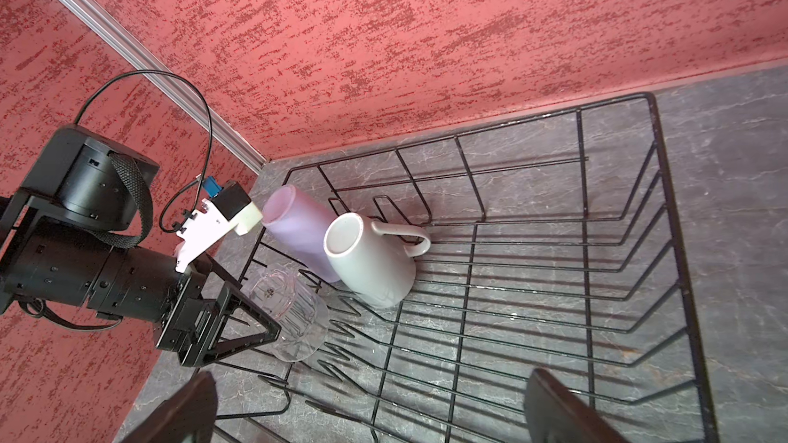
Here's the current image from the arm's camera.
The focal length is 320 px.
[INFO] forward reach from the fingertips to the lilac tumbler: 11.1 inches.
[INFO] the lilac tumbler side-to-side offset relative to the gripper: Left by 3.4 inches.
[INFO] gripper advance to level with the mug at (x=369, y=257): 8.6 inches.
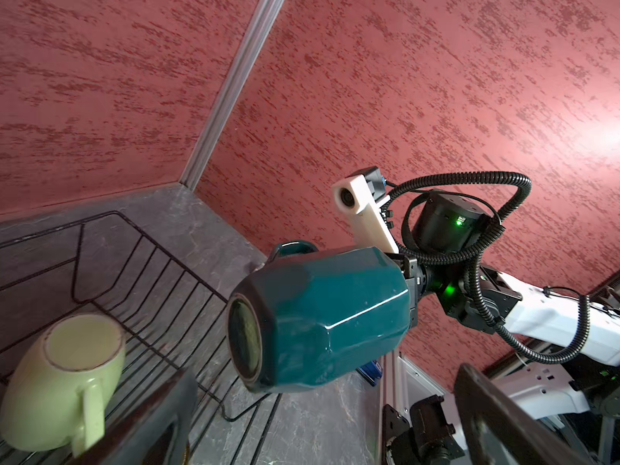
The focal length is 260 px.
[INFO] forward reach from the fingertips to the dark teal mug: 1.8 inches.
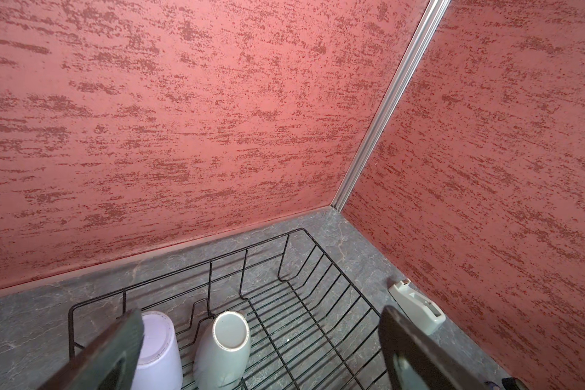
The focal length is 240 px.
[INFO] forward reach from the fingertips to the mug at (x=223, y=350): 4.9 inches.
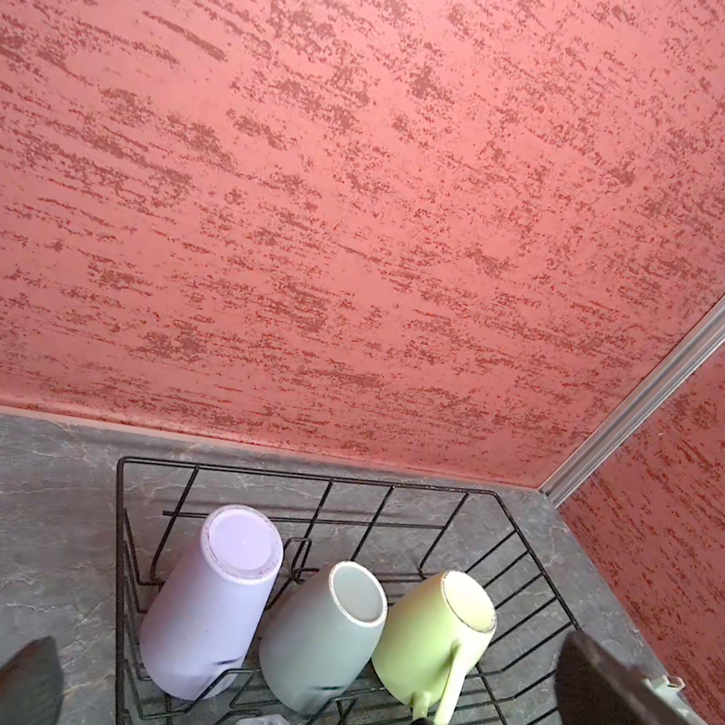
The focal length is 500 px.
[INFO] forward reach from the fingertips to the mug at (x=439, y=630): 8.9 inches.
